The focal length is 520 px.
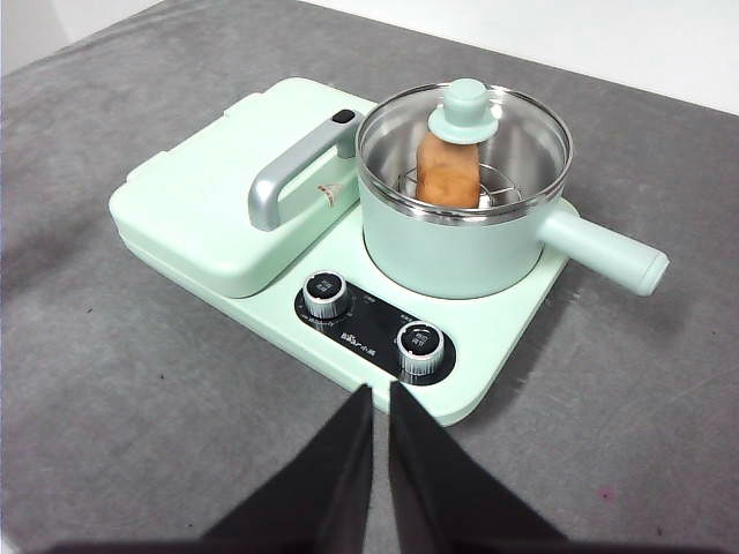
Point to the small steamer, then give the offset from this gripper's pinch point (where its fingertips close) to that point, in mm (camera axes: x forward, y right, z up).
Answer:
(461,248), offset (236, 56, 48)

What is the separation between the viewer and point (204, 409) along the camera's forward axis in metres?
0.411

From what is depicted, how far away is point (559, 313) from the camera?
0.458 m

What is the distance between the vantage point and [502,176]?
17.08 inches

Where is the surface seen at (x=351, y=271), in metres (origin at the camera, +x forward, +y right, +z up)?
(0.425, -0.022, 0.003)

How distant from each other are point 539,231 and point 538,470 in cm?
17.0

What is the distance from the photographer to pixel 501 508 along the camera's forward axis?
0.237ft

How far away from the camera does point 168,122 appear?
672mm

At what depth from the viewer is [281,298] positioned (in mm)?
408

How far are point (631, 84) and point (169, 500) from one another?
71.3cm

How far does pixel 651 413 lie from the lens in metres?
0.396

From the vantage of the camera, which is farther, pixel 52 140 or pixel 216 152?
pixel 52 140

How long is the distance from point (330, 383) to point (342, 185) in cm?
16.9

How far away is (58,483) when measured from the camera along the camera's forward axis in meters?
0.377

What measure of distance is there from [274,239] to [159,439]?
0.174m

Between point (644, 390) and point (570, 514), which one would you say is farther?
point (644, 390)

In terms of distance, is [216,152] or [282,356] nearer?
[282,356]

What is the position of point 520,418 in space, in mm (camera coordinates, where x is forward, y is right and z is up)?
(397, 107, -109)
